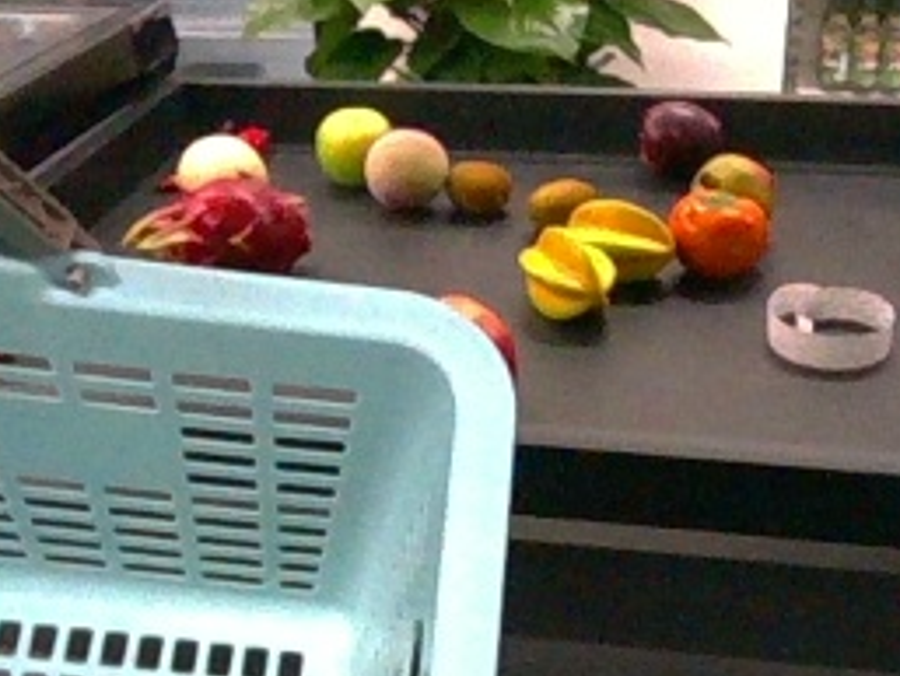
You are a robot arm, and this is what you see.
* **the tape roll grasp width:** 3.9 in
* **the basket range from camera:** 21.6 in
* **the tape roll depth:** 43.5 in
